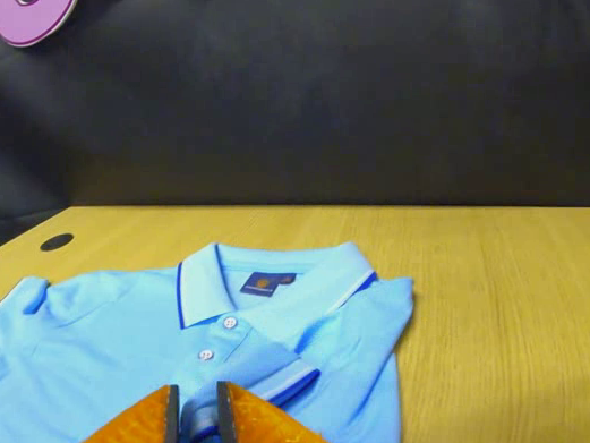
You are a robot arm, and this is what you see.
Looking at this photo, what's the depth of the small dark label at (262, 282)?
A: 15.3 cm B: 61.0 cm C: 7.6 cm D: 30.5 cm
D

how far apart the spot at pixel (234, 321) and the small dark label at (262, 282)
A: 5.8 cm B: 3.9 cm
A

Between the spot at pixel (160, 176) and the shirt at (104, 352), which is further from where the shot was taken?
A: the spot at pixel (160, 176) B: the shirt at (104, 352)
A

